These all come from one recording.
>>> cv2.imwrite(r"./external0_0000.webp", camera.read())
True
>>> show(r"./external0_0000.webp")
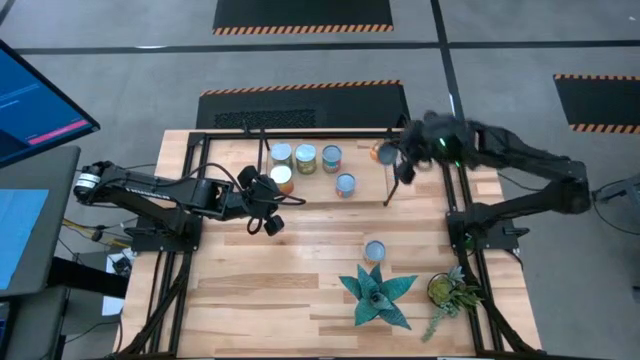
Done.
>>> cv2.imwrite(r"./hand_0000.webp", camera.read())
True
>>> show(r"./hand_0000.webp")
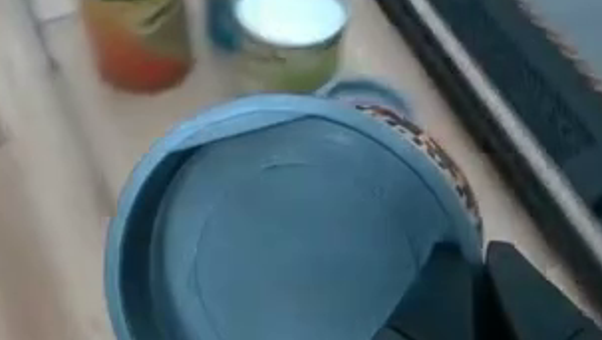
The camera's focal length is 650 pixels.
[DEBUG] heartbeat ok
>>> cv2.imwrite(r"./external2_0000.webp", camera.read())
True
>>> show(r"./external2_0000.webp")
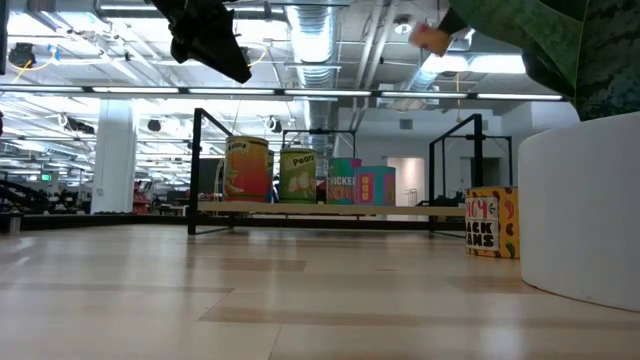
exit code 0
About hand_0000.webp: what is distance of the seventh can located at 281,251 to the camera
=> 4.7 inches from the camera.
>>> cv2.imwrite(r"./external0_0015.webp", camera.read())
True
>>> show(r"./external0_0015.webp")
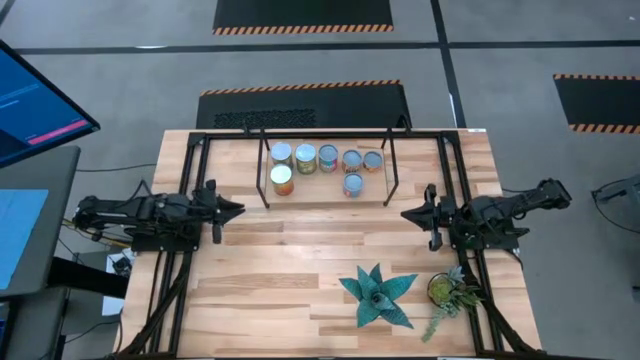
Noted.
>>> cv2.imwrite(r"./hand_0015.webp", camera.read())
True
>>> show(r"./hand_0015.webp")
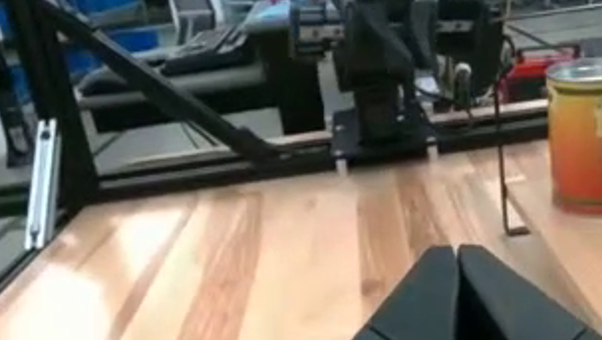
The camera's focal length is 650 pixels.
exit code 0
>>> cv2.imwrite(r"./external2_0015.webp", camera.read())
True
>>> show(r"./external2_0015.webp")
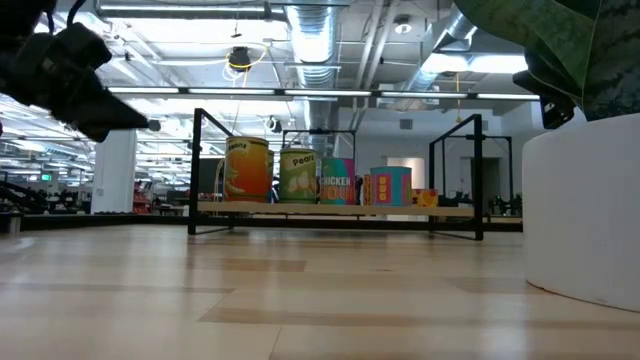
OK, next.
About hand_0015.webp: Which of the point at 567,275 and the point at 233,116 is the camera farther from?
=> The farther one is the point at 233,116.
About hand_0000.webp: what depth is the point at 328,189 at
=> Looks like 4.6 inches.
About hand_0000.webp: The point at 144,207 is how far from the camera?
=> Roughly 4.7 inches from the viewpoint.
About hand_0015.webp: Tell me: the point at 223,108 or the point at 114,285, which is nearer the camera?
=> The point at 114,285 is in front.
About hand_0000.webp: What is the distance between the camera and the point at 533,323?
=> Somewhere near 2.8 inches.
